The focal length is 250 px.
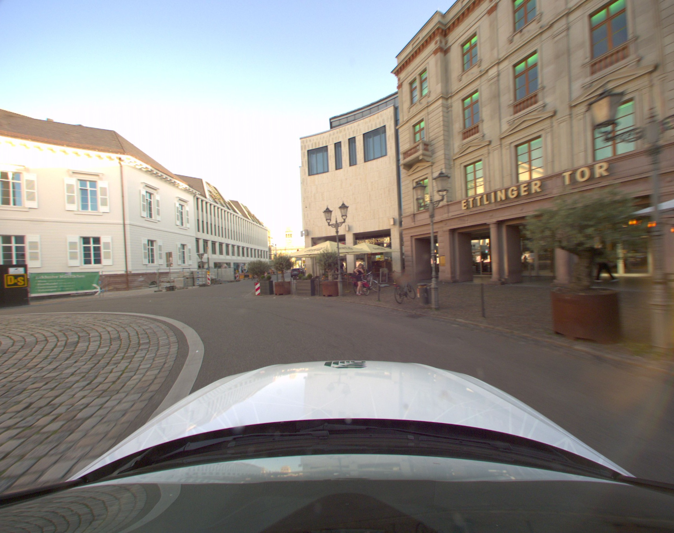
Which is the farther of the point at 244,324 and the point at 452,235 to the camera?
the point at 452,235

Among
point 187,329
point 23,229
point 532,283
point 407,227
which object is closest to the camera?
point 187,329

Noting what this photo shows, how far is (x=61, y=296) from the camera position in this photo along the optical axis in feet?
56.0

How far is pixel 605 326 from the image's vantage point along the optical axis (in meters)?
4.49

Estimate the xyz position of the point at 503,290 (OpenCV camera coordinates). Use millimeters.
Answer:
(7144, 1089, 11130)

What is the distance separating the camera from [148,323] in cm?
728

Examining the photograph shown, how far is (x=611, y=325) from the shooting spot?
5337 millimetres

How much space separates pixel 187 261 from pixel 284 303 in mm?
30006

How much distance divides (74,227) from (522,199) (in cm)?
3489

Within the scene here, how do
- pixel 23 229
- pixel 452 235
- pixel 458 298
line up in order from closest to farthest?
pixel 458 298 < pixel 452 235 < pixel 23 229

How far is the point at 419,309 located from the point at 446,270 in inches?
341

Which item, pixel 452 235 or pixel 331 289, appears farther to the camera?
pixel 452 235

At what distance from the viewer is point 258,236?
217 feet

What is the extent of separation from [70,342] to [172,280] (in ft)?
78.0

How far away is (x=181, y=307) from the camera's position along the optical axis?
34.8 ft

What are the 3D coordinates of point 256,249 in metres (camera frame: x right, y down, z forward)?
(-21.93, -3.96, 64.42)

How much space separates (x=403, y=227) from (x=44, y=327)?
18389mm

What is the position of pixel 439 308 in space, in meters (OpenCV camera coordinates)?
(3.25, 1.42, 8.37)

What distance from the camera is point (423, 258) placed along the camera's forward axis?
19.2 meters

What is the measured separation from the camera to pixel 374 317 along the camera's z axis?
7.46 m

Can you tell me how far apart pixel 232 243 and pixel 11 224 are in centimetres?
2783

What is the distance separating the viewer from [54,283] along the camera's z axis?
55.1 feet

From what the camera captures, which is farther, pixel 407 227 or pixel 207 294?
pixel 407 227
